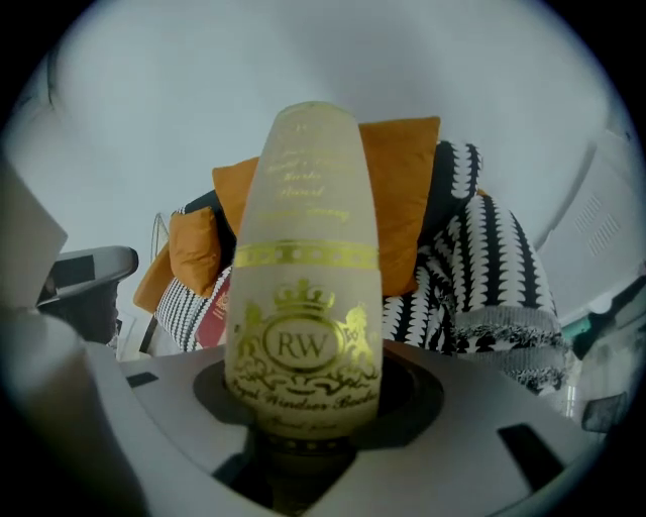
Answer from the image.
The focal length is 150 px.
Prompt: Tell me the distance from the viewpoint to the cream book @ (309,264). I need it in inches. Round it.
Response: 2 inches.

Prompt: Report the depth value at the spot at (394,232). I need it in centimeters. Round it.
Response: 25 centimeters.

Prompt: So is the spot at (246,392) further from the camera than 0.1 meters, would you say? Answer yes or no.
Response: No.

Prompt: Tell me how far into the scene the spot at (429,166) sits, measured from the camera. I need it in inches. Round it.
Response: 7 inches.

